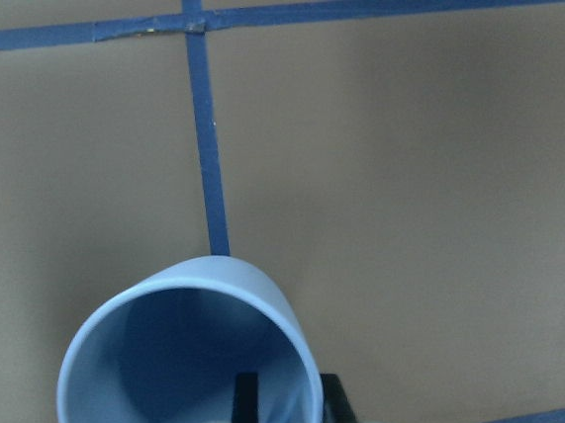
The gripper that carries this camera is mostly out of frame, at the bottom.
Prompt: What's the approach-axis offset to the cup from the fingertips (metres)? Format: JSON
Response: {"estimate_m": 0.036}

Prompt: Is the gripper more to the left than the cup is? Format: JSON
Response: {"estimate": false}

